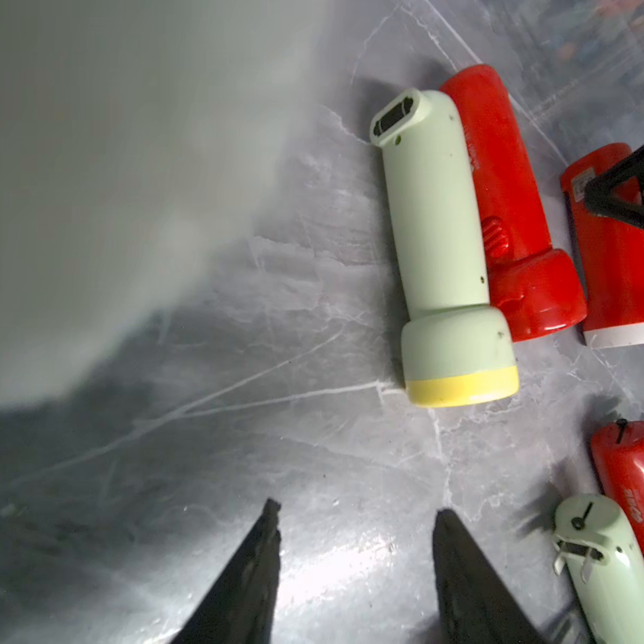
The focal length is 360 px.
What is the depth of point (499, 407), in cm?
19.4
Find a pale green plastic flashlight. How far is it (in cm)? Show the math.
Location: (458, 345)
Edge pixels: (406, 90), (466, 404)
Span in the image = sqrt((466 - 406)^2 + (404 - 90)^2) = 320 px
Real span ≈ 11.6 cm
Depth = focal length * real span / span in the image = 360 * 11.6 / 320 = 13.1 cm
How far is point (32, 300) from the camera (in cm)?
10.4
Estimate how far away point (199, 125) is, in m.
0.132
